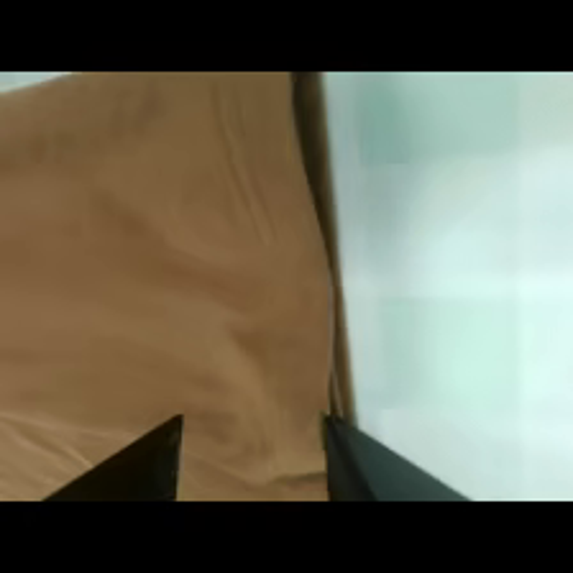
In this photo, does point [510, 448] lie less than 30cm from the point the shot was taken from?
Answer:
Yes.
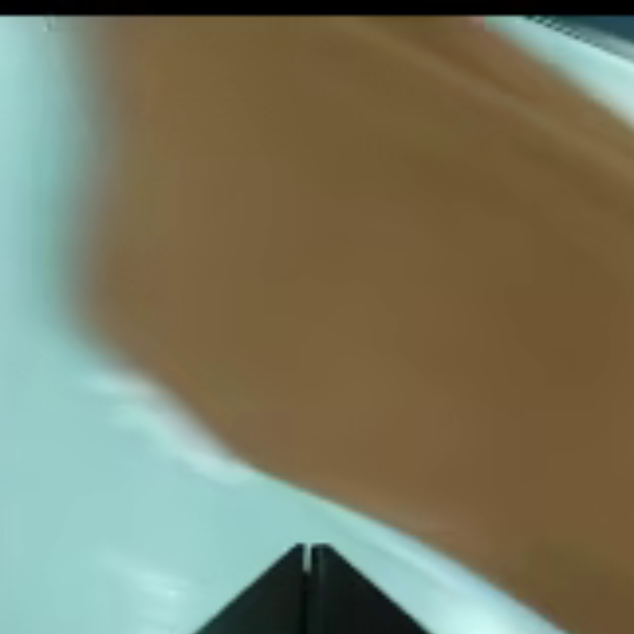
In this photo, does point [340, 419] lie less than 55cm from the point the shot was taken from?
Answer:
Yes.
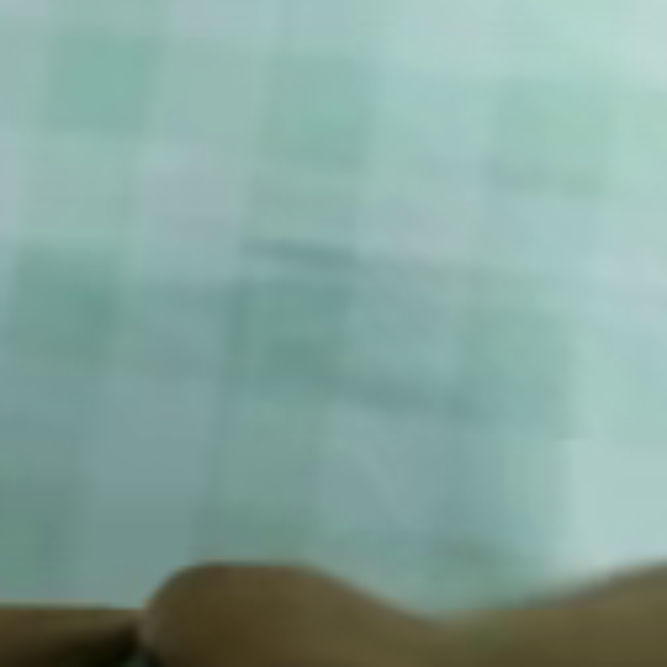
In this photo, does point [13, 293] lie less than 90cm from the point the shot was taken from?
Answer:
Yes.
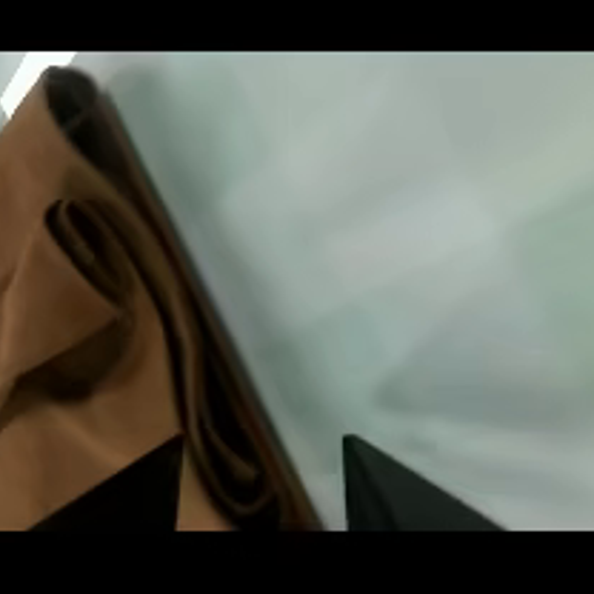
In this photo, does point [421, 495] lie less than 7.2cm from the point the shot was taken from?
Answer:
No.
